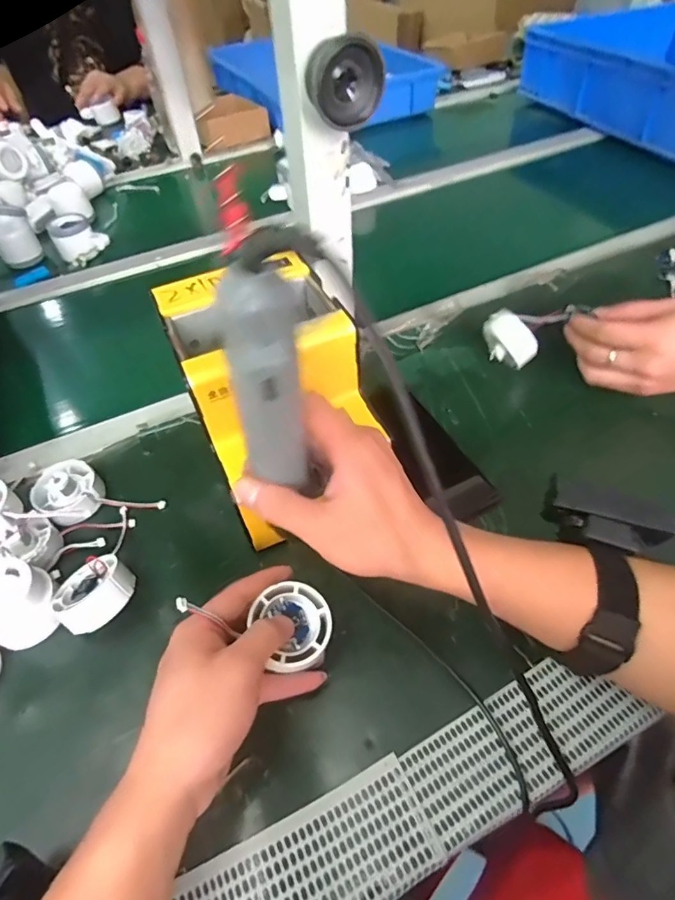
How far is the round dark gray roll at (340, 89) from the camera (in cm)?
34.3
